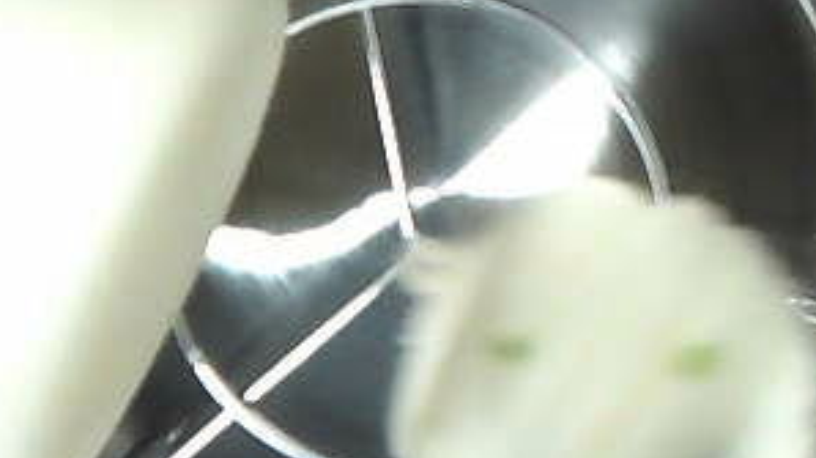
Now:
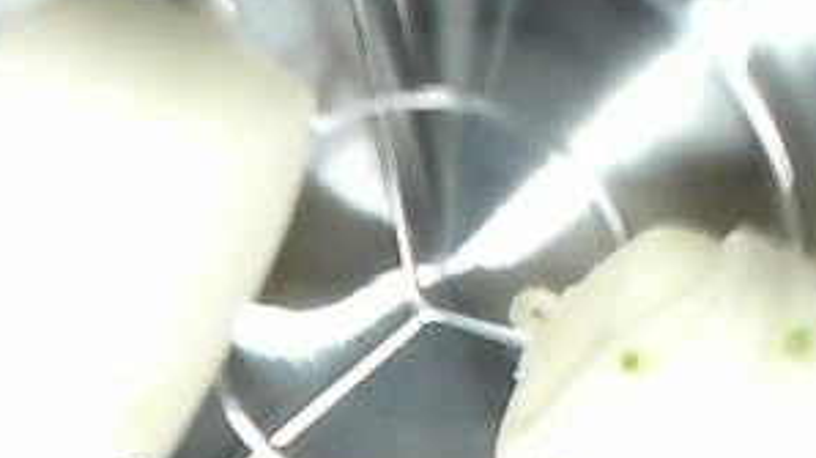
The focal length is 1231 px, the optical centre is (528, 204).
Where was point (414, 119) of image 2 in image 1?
[406, 18]
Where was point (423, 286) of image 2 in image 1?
[416, 212]
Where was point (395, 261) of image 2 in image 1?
[385, 182]
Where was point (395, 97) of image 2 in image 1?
out of view
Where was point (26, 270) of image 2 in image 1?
out of view
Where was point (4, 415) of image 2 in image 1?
out of view
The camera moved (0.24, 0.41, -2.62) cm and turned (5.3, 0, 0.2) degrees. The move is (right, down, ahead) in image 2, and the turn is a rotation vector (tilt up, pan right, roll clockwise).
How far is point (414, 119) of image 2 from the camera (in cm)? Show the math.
In image 1: (406, 18)
Lens distortion: small
Corrected for the turn = (406, 18) rotated by (-5.3, 0, -0.2) degrees = (407, 134)
Parallax in y = 134 − 119 = 15 px
Pixels from centre = 134 − 204 = -70 px
Depth = (focal length × move down − pixels from centre × move ahead) / parallax = (1231 × 0.41 − (-70) × (-2.62)) / 15 = (504.71 − 183.4) / 15 = 321.31 / 15 = 21.4 cm
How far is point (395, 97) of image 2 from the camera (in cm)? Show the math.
In image 1: out of view, so can't triangulate
Estimated depth ≈ 21.5 cm
